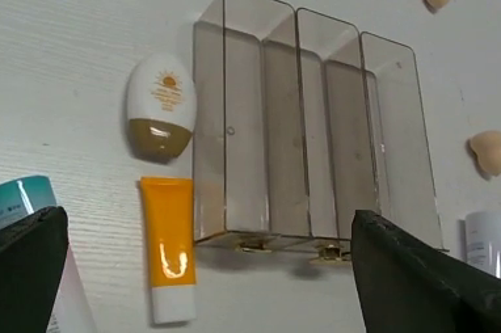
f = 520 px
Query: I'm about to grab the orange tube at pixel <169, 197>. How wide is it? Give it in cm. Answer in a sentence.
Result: Edge to edge, the orange tube at pixel <169, 197> spans 3.5 cm.
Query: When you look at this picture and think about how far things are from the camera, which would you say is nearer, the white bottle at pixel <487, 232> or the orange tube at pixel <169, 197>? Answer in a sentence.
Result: The white bottle at pixel <487, 232> and the orange tube at pixel <169, 197> differ in depth, and the closer of them is the orange tube.
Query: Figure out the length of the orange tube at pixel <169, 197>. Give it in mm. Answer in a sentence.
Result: A ruler laid along the orange tube at pixel <169, 197> would read about 114 mm.
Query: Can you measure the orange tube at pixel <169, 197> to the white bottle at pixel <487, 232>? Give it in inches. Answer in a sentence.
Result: The segment joining the orange tube at pixel <169, 197> and the white bottle at pixel <487, 232> has a length of 14.6 in.
